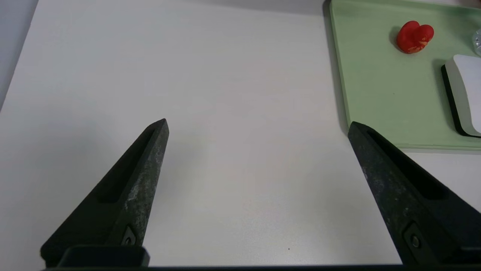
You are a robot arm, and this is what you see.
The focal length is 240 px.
2 cm of clearance, enough for the duck at x=414, y=36? Write 1 for yes and 0 for no.
0

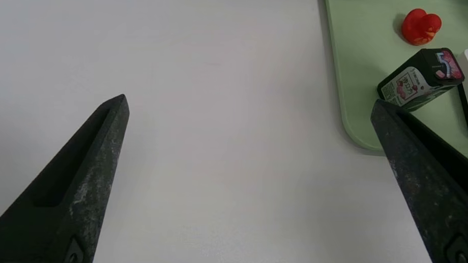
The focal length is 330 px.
7 cm of clearance, enough for the red duck at x=420, y=26? Write 1 for yes and 0 for no.
1

